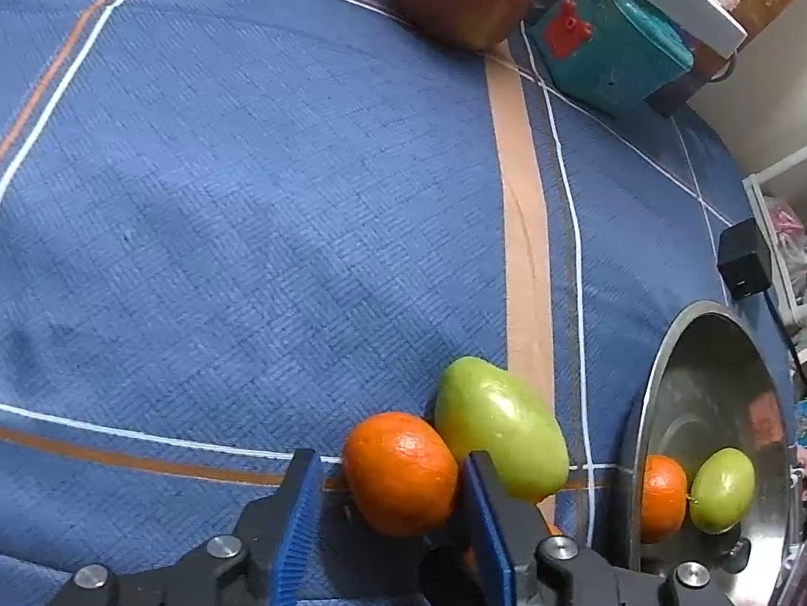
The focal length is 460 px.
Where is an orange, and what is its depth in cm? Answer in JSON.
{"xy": [400, 469], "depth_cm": 11.2}
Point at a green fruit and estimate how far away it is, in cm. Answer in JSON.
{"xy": [487, 409], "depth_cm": 13.0}
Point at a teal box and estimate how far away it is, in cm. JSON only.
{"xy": [610, 49], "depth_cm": 21.2}
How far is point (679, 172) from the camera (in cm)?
30.8
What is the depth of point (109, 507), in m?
0.103
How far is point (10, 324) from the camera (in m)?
0.101
